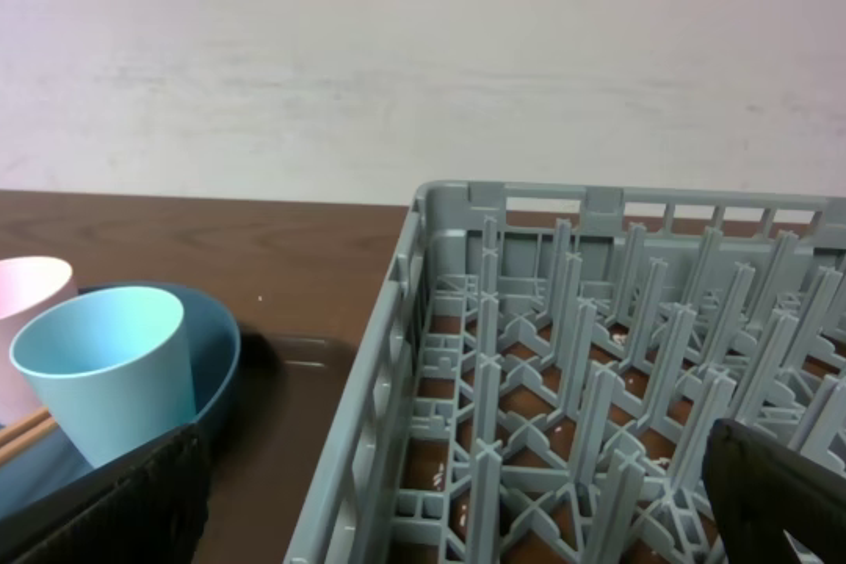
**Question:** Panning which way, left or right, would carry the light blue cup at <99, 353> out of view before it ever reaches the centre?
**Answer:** Right

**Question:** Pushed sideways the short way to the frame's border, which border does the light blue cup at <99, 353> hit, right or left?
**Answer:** Left

